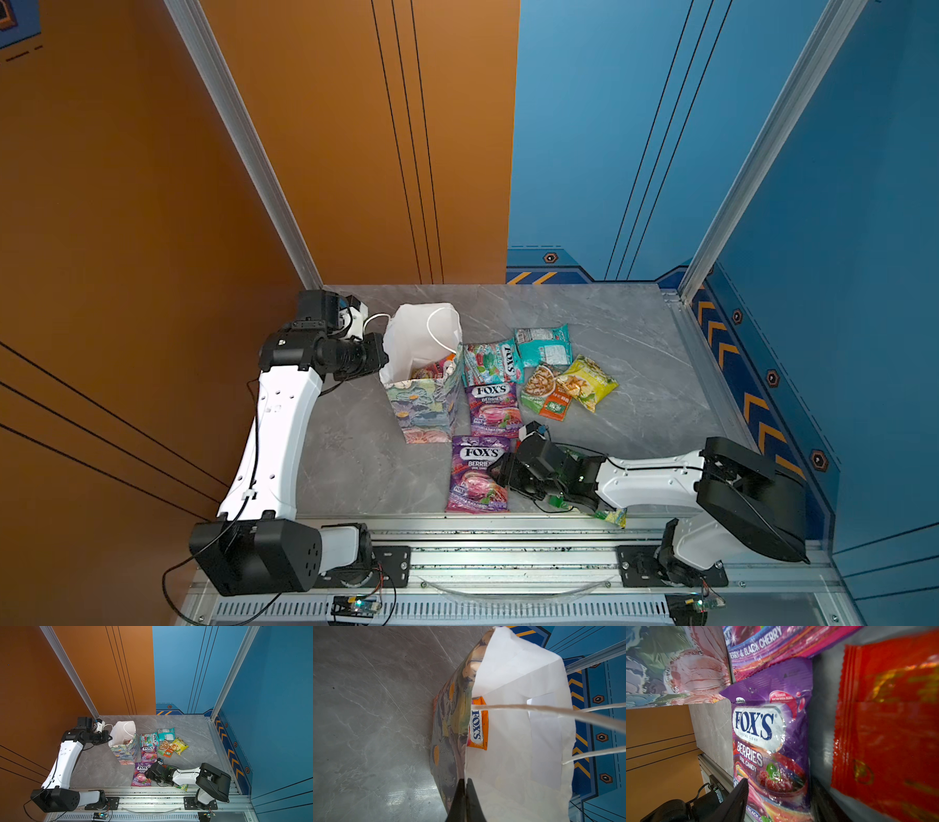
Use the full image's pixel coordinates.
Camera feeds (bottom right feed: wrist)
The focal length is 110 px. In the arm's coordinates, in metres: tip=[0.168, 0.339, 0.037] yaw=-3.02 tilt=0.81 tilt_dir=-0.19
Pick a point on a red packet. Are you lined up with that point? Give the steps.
Red packet: at (888, 727)
Going straight down, the gripper lands at: (777, 783)
Offset right in the picture ≈ 0.058 m
Offset up in the picture ≈ 0.057 m
Picture right, in the arm's axes = (cos(yaw), sin(yaw)) = (cos(-3.02), sin(-3.02)) = (-0.993, -0.121)
Picture up, in the arm's axes = (-sin(yaw), cos(yaw)) = (0.121, -0.993)
Move = offset right × picture right + offset up × picture up = 0.058 × (-0.993, -0.121) + 0.057 × (0.121, -0.993) = (-0.051, -0.064) m
New position = tip + move = (0.168, 0.339) + (-0.051, -0.064) = (0.117, 0.275) m
Length of the move = √((-0.051)² + (-0.064)²) = 0.082 m
Lined up (within 0.02 m)? 0.082 ≥ 0.02, so no
